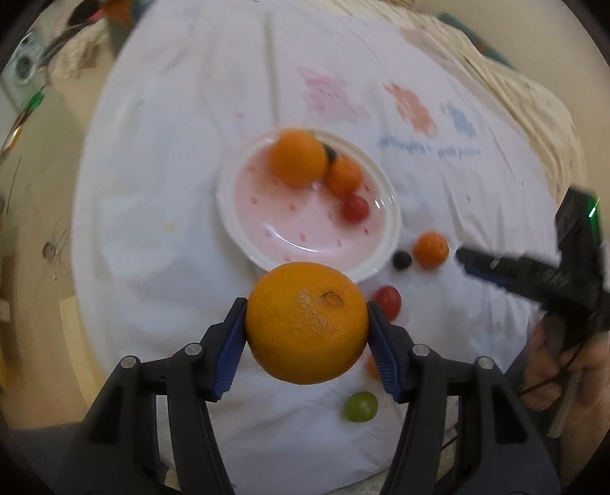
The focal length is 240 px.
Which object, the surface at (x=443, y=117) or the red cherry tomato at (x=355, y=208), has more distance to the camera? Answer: The surface at (x=443, y=117)
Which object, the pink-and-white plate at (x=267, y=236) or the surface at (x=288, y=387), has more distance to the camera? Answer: The pink-and-white plate at (x=267, y=236)
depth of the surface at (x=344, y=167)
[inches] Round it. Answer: 10 in
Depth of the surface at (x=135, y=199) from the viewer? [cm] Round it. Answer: 18 cm
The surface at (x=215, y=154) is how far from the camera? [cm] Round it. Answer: 23 cm
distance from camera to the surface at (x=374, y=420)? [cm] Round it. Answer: 18 cm
